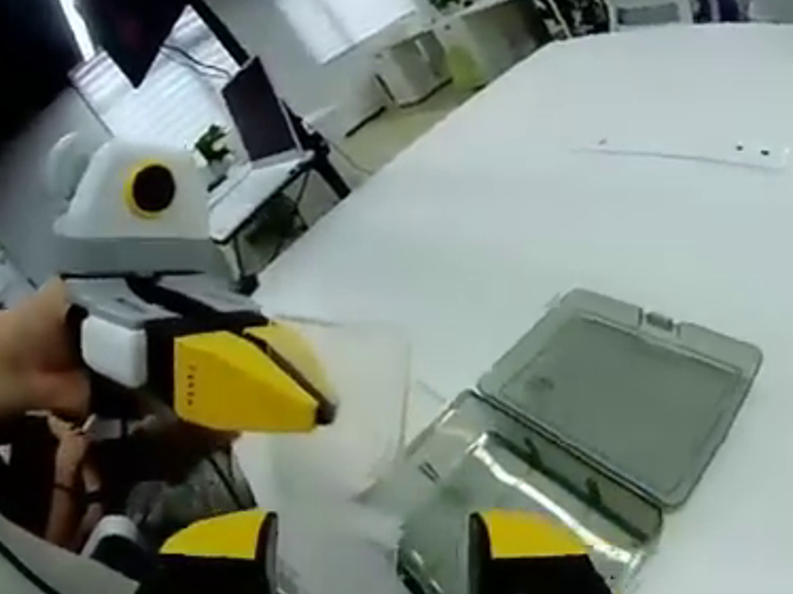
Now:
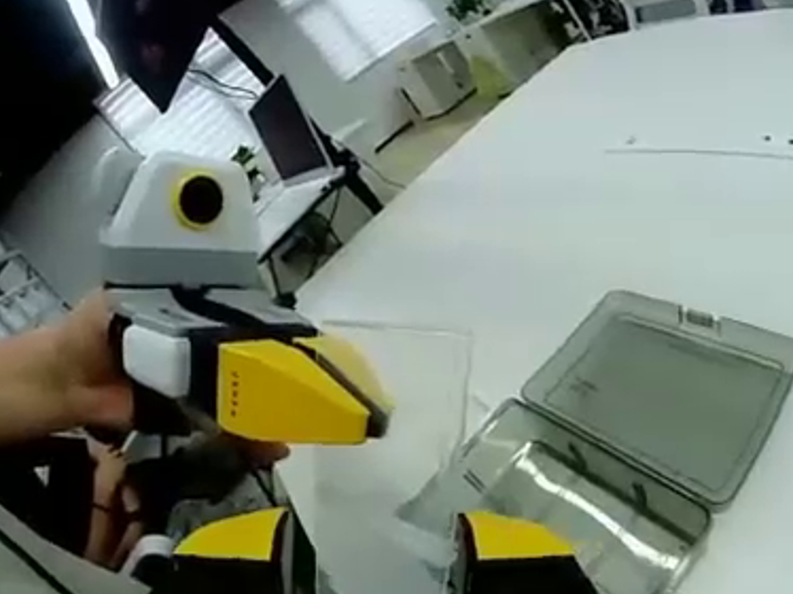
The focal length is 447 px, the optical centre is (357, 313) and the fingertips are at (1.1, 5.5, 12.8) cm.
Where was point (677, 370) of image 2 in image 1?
[635, 370]
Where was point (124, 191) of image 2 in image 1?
[78, 181]
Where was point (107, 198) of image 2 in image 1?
[61, 187]
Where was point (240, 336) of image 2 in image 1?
[195, 328]
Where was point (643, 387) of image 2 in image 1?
[600, 385]
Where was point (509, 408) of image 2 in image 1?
[466, 399]
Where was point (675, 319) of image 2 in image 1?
[635, 320]
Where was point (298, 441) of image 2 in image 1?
[252, 430]
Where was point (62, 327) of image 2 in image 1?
[22, 315]
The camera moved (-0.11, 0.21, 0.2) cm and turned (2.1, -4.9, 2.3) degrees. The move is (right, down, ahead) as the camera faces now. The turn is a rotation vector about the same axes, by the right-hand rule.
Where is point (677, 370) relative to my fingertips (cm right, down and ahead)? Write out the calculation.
In image 1: (635, 370)
Lens distortion: too large to triangulate
Depth by eye ≈ 23.0 cm
Right of the camera ≈ 20.3 cm
Down from the camera ≈ 3.6 cm
From the fingertips = (right, down, depth) − fingertips = (20.3, 3.6, 23.0) − (1.1, 5.5, 12.8) = (19.2, -1.9, 10.2) cm
Between the fingers? no
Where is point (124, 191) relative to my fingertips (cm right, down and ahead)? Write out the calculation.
In image 1: (78, 181)
Lens distortion: too large to triangulate
Depth by eye ≈ 17.7 cm
Right of the camera ≈ -10.6 cm
Down from the camera ≈ -5.5 cm
From the fingertips = (right, down, depth) − fingertips = (-10.6, -5.5, 17.7) − (1.1, 5.5, 12.8) = (-11.7, -11.0, 4.9) cm
Between the fingers? no
